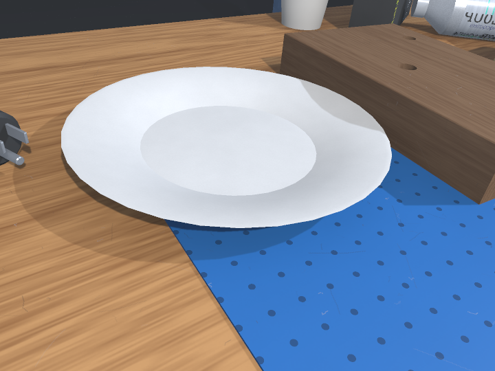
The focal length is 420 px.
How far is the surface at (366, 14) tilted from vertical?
0°
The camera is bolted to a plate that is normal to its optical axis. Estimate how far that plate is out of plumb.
35°
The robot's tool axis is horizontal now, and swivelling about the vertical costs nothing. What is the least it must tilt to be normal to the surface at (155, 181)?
67°
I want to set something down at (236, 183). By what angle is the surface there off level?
0°
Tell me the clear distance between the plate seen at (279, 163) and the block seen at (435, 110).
0.007 meters
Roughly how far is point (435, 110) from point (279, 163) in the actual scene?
0.096 meters
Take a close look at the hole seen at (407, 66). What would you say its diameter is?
0.014 meters
